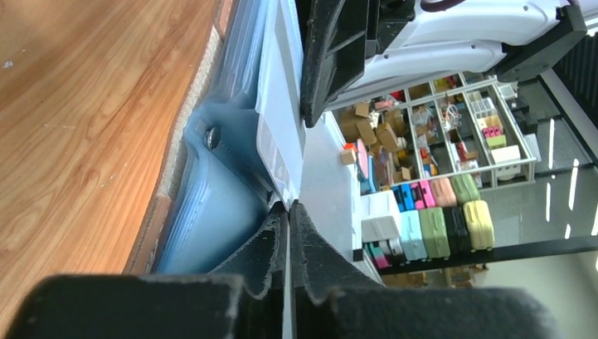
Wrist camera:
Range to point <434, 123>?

4.95 metres

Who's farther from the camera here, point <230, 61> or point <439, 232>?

point <439, 232>

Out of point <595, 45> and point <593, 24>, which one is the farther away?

point <595, 45>

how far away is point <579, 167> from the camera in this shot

4.08 metres

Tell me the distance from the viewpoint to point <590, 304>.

3.53 metres

